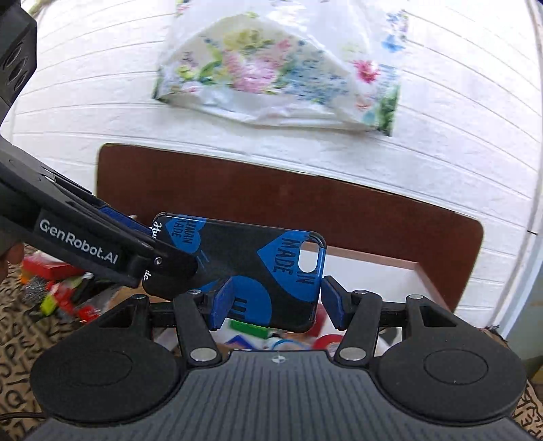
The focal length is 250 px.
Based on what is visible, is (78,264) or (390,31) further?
(390,31)

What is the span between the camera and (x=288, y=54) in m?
0.345

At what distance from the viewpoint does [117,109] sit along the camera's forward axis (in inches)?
18.19

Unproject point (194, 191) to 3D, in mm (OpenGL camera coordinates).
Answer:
(-159, 52, -460)

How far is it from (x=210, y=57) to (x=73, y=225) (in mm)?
427

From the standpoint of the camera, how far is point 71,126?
0.484 metres

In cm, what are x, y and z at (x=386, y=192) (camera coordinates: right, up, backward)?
(18.4, 4.6, -40.8)

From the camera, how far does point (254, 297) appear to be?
15.4 centimetres

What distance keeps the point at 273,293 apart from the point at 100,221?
10.8cm

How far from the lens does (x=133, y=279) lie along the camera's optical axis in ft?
0.291

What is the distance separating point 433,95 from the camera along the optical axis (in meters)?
0.386

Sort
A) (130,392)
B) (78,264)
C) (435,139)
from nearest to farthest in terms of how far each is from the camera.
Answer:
(130,392) → (78,264) → (435,139)

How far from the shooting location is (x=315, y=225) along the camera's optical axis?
438 millimetres

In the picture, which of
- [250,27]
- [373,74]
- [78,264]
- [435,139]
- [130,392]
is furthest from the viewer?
[435,139]

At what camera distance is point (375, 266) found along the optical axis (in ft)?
1.391

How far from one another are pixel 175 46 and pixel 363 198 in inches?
17.42

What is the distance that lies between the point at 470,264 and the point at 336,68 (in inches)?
17.61

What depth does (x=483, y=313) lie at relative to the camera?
47.5cm

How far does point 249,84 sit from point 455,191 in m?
0.446

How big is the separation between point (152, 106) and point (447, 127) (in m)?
0.609

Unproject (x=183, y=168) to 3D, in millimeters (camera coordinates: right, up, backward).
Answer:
(-182, 97, -453)

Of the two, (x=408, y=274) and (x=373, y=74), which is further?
(x=408, y=274)

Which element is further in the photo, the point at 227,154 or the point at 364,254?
the point at 227,154
